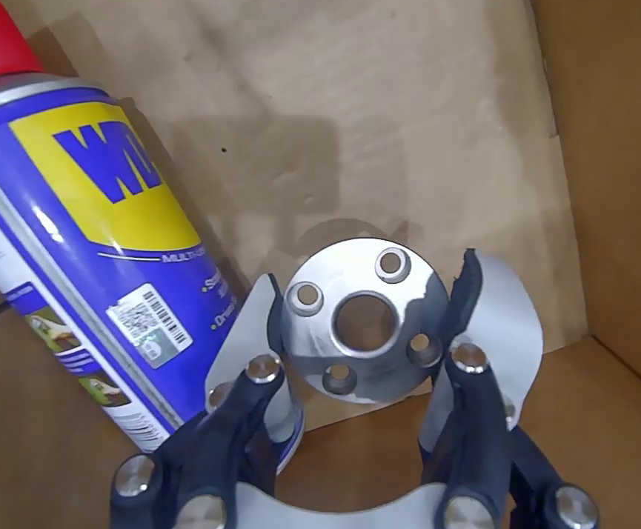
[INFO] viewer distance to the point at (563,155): 144 mm
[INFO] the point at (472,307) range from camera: 82 mm
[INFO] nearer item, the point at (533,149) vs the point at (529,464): the point at (529,464)
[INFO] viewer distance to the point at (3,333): 122 mm
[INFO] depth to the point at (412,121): 144 mm
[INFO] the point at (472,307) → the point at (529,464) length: 37 mm
